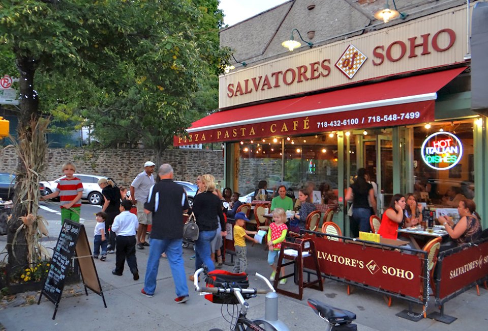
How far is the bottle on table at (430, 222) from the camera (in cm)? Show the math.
Edge pixels: (430, 210), (430, 231)
Actual size ≈ 37.5 cm
Size in pixels = 231 − 210 = 21 px
Focal length ≈ 390 px
Depth = focal length × actual size / size in pixels = 390 × 37.5 / 21 = 696.4 cm
